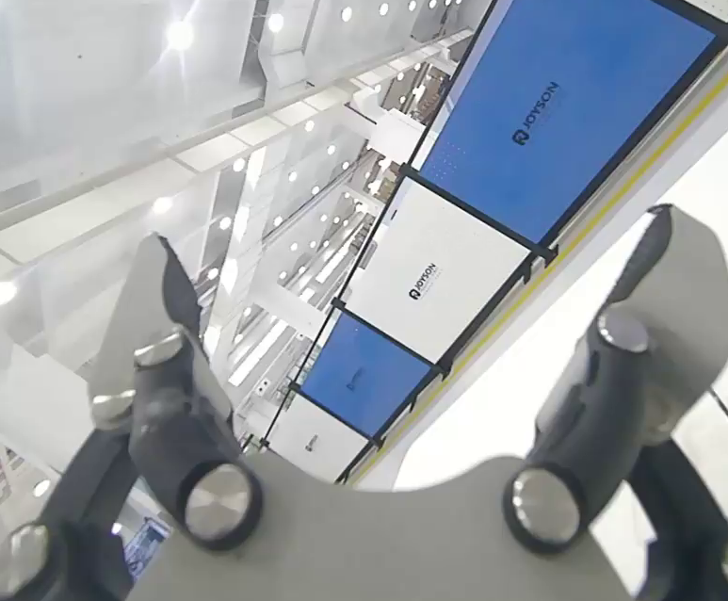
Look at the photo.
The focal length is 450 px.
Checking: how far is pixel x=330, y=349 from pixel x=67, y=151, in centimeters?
340.8 centimeters

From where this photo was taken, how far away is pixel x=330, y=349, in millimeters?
3989 millimeters

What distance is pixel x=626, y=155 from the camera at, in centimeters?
208.1 centimeters

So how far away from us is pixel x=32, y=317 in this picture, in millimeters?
5025 millimeters

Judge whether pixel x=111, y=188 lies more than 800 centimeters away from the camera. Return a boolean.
False

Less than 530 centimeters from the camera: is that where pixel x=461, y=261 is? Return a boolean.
True

